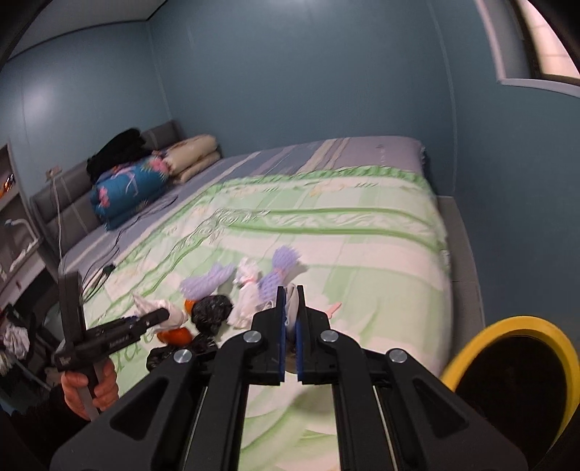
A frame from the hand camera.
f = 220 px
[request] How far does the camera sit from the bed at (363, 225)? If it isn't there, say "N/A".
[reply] 46 cm
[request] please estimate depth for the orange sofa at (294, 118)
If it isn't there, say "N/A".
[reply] N/A
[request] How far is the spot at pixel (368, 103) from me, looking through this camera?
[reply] 128 cm
